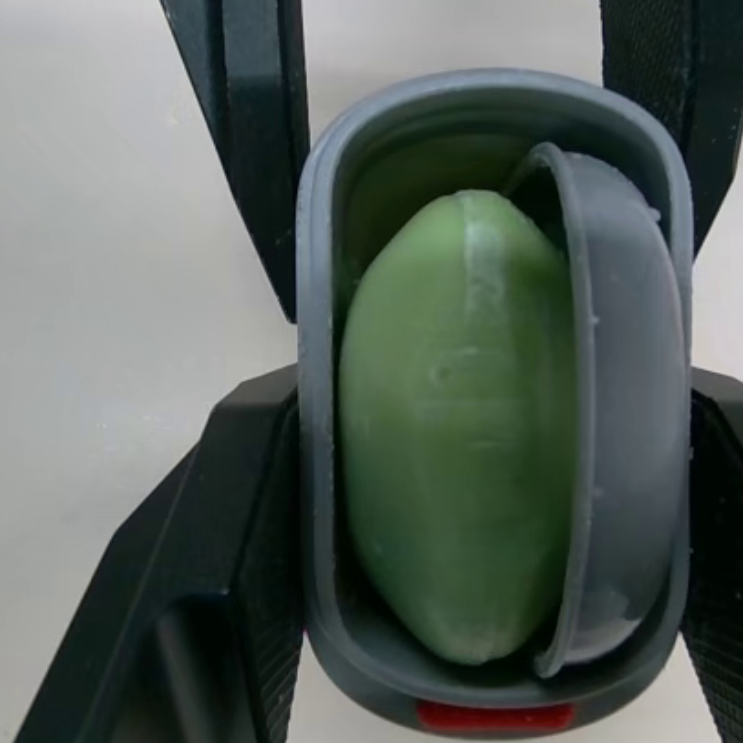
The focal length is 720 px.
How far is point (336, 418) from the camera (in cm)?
7.1
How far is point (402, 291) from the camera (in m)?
0.067
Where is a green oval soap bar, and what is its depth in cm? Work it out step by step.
Pixel: (451, 440)
Edges: (458, 192), (458, 661)
Apparent span = 661 - 192 = 469 px
True span ≈ 4.5 cm
Depth = focal length × true span / apparent span = 720 × 4.5 / 469 = 6.9 cm
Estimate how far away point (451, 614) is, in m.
0.066
